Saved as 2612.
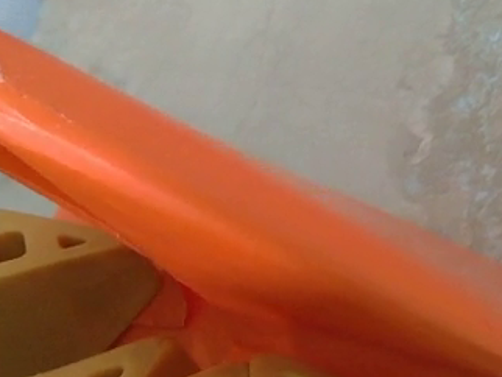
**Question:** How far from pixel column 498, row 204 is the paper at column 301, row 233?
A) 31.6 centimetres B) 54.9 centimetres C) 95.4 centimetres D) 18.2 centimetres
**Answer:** D) 18.2 centimetres

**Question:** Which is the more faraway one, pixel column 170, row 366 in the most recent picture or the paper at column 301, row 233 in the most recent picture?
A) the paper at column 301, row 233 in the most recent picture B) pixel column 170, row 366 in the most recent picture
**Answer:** B) pixel column 170, row 366 in the most recent picture

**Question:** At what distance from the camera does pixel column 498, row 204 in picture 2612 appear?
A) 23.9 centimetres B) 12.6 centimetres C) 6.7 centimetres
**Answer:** A) 23.9 centimetres

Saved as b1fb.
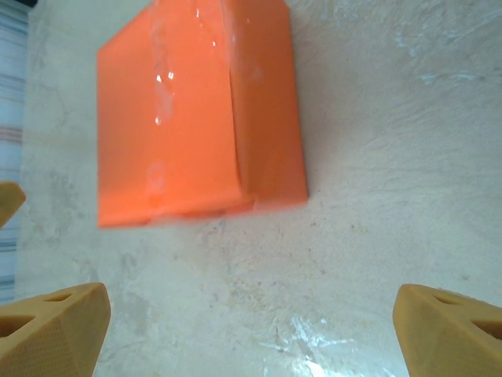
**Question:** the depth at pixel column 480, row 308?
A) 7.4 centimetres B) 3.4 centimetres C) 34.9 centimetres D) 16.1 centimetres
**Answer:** A) 7.4 centimetres

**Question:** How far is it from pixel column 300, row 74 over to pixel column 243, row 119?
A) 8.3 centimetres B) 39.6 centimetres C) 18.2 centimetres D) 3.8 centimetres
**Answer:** A) 8.3 centimetres

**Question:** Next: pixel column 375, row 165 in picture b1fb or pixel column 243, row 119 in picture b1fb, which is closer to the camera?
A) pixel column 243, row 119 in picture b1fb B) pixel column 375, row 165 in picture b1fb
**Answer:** A) pixel column 243, row 119 in picture b1fb

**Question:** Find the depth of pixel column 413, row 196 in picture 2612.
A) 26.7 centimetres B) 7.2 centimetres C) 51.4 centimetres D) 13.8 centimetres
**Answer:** A) 26.7 centimetres

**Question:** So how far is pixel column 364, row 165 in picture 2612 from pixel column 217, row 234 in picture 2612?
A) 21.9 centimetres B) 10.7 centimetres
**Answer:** A) 21.9 centimetres

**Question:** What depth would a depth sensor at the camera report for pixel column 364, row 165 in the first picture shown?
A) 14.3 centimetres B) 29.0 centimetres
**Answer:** B) 29.0 centimetres

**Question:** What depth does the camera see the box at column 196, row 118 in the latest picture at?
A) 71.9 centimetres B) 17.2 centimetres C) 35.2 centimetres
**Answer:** B) 17.2 centimetres

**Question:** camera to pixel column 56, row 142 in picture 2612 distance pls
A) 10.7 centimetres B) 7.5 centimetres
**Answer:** B) 7.5 centimetres

